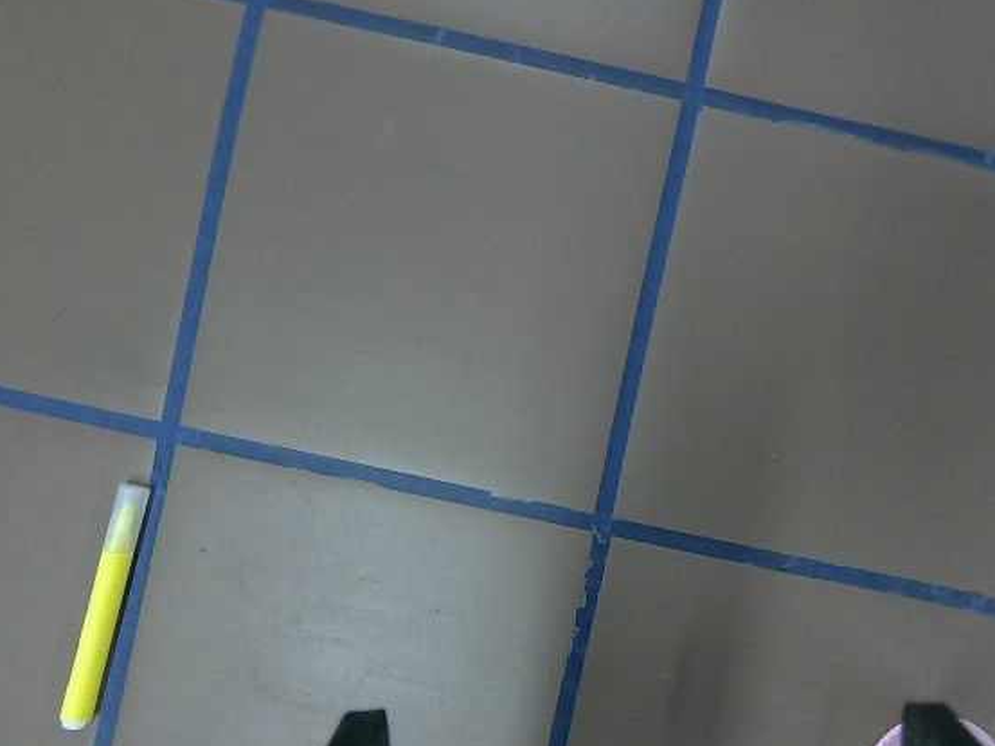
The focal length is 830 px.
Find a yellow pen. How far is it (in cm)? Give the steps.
Pixel: (105, 606)
Opposite edges: (73, 729), (136, 485)
Span in the image = √((136 − 73)² + (729 − 485)²) = 252 px
True span ≈ 13.3 cm
Depth = focal length × true span ÷ span in the image = 830 × 13.3 ÷ 252 = 43.8 cm
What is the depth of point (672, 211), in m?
0.456
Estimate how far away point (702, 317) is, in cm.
45.7
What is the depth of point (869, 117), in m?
0.458
